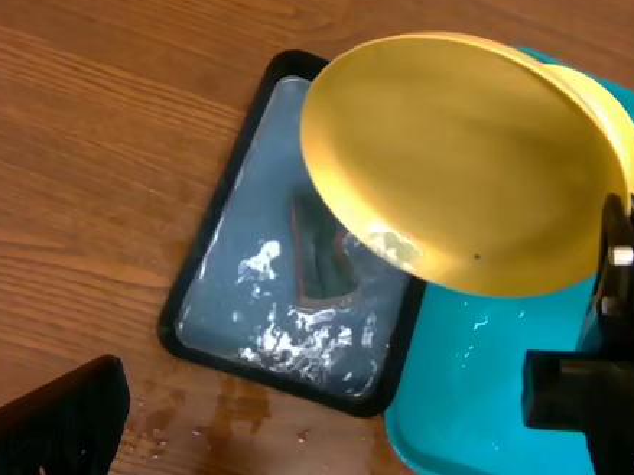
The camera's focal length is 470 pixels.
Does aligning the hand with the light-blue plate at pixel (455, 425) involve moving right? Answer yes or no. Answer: yes
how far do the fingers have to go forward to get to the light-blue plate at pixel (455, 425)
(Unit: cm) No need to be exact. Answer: approx. 21 centimetres
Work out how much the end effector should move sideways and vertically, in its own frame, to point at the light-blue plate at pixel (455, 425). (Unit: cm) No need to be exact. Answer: right 8 centimetres, then down 26 centimetres
